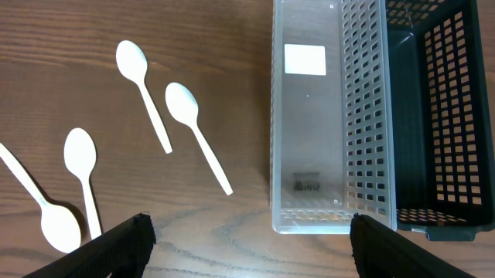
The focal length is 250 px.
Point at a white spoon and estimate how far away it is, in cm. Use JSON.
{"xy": [179, 97], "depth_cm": 33.8}
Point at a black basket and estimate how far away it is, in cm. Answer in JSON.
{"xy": [442, 131], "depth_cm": 33.5}
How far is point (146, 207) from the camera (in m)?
0.316
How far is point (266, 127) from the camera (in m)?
0.346
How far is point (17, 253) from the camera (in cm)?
29.5
